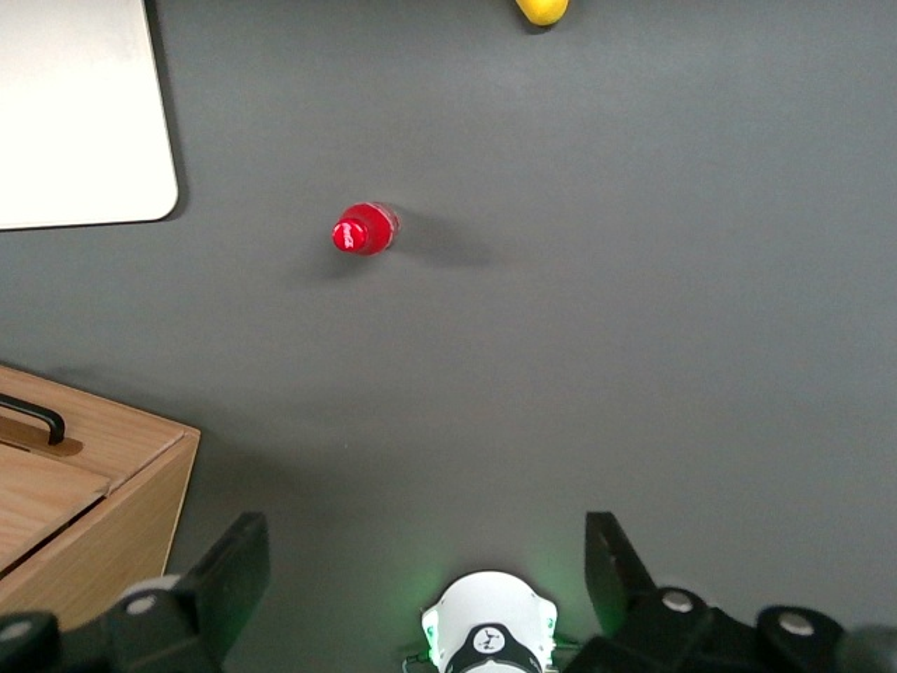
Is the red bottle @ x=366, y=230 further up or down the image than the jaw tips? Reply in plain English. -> In the image, the red bottle @ x=366, y=230 appears further up.
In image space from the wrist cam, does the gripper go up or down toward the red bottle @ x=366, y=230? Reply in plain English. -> Go up to aim at the red bottle @ x=366, y=230.
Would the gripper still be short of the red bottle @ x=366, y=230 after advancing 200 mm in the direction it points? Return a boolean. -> true
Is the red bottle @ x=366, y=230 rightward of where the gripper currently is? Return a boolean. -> false
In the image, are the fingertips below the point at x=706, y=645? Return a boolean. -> False.
